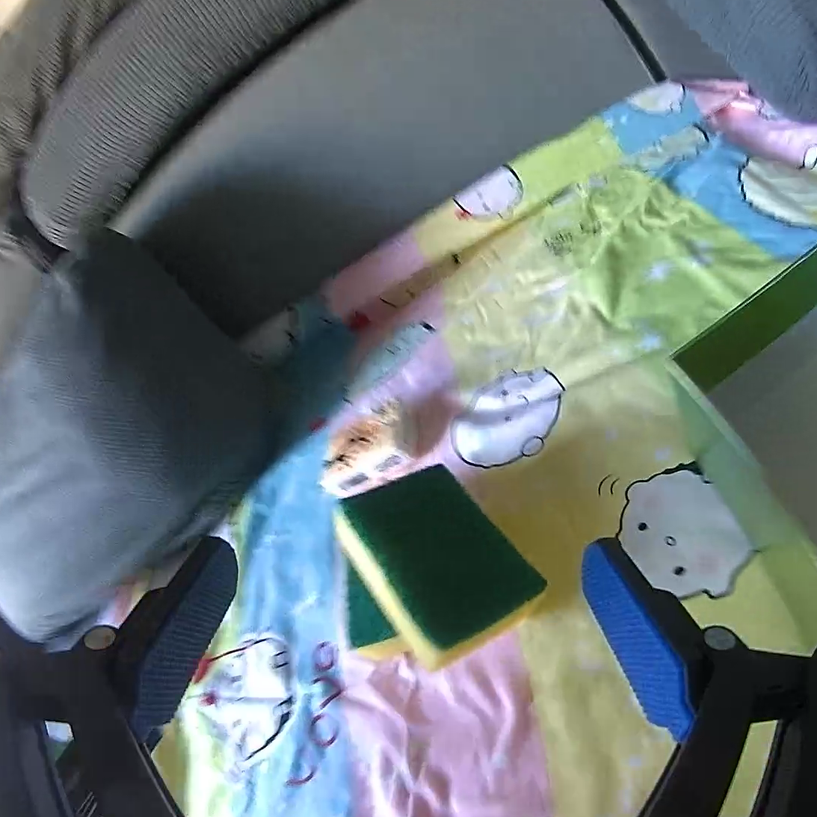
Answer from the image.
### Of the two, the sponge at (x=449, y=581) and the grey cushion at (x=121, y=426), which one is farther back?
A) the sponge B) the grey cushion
B

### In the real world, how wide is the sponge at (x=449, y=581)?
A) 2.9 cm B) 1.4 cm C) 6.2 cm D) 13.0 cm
C

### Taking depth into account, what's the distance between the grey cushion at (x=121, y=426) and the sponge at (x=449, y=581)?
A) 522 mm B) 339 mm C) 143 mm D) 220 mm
B

